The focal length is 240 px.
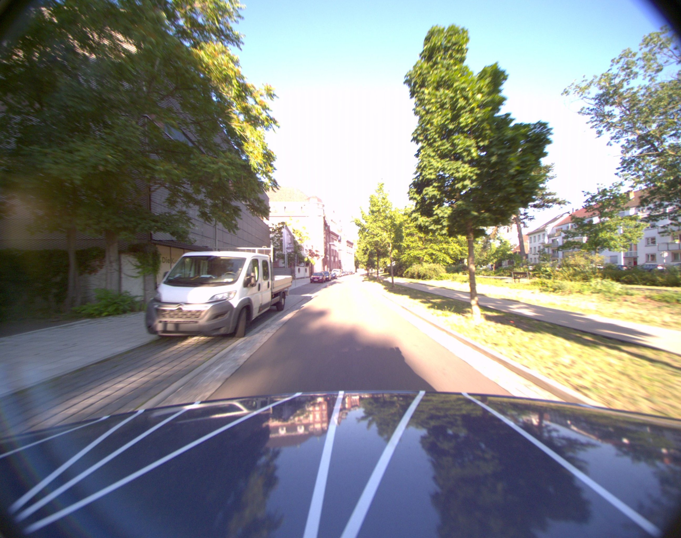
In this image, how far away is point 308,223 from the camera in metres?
58.2

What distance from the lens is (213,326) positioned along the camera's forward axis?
496cm

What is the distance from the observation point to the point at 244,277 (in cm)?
604

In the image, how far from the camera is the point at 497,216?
697 centimetres

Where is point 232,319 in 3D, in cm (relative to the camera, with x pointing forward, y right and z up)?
(526, -241, -105)

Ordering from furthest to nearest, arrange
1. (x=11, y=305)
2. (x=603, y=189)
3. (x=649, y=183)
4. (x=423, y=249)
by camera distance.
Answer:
(x=603, y=189) > (x=423, y=249) > (x=649, y=183) > (x=11, y=305)

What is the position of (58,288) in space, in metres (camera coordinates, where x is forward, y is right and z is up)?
(8.44, -10.00, -0.60)

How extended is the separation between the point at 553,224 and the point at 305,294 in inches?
3120

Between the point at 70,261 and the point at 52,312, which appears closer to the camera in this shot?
the point at 70,261

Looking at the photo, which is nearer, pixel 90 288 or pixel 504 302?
pixel 90 288

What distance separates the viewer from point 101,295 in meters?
8.56

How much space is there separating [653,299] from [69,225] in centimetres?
2027

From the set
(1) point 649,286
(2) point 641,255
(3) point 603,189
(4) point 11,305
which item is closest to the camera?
(4) point 11,305

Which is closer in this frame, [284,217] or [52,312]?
[52,312]

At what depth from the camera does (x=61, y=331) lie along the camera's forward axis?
677 cm

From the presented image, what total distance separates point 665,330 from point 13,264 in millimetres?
19456

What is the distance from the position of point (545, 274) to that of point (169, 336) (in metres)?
37.3

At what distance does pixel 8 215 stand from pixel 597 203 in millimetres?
59523

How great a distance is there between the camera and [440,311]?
9.37 m

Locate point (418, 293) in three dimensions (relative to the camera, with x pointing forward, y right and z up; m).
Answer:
(15.82, 5.10, -1.43)

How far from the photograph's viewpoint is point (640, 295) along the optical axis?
400 inches

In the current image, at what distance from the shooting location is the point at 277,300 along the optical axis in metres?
9.25

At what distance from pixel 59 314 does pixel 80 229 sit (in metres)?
4.02
